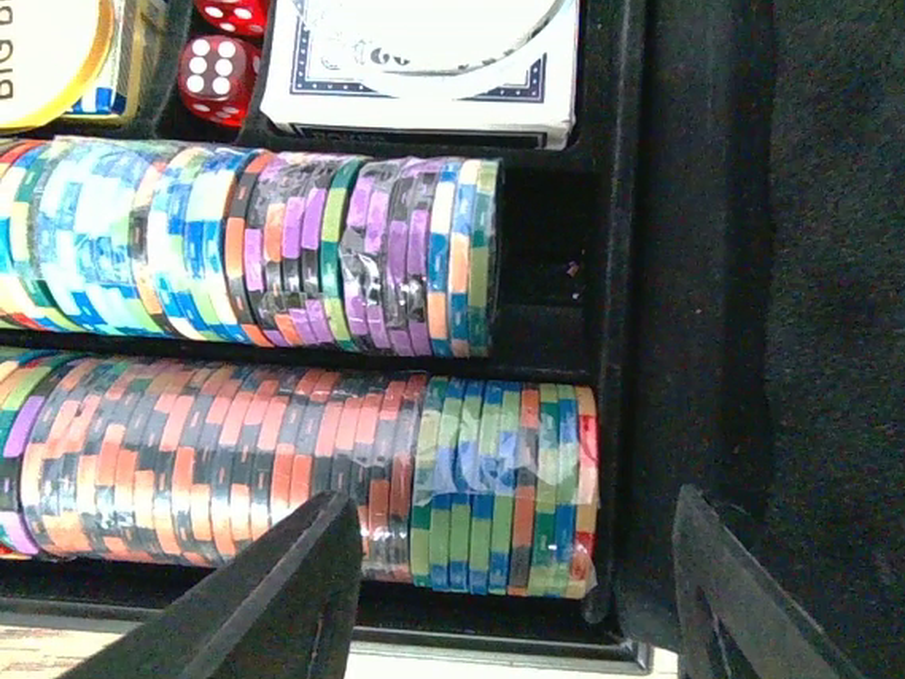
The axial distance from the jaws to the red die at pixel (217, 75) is 0.074 m.
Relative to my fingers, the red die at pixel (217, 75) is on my left.
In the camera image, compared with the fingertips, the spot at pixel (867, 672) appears lower.
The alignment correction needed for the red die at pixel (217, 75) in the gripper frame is 0.067 m left and 0.060 m up.
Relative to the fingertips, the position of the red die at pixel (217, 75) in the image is higher.
